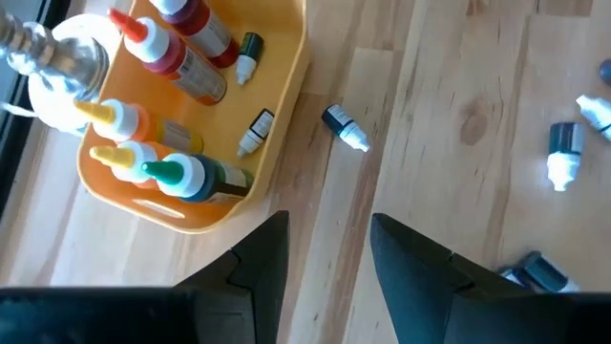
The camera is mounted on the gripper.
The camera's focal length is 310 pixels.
farther from camera (the orange plastic tray vs the red-capped bottle located at x=154, y=44): the orange plastic tray
the red-capped bottle located at x=154, y=44 longest visible dimension: 11.3cm
the red-capped bottle located at x=154, y=44 width across: 3.2cm
est. distance the red-capped bottle located at x=154, y=44 to the orange plastic tray located at x=268, y=17: 11.0cm
